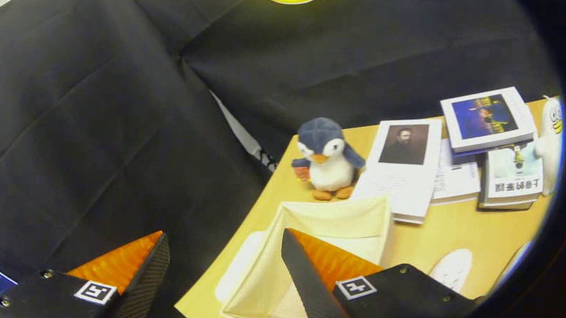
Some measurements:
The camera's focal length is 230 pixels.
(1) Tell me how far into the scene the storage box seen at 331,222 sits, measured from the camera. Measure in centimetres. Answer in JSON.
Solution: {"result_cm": 40.1}
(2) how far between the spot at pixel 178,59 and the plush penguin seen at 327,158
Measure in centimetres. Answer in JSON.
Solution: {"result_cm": 77.8}
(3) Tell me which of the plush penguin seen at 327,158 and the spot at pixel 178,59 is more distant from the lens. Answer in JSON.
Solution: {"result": "spot at pixel 178,59"}
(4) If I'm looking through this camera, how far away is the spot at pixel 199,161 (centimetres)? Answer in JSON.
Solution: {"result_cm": 91.7}
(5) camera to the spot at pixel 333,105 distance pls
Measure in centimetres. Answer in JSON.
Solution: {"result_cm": 79.1}
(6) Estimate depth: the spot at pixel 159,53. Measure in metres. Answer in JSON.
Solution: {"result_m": 0.734}
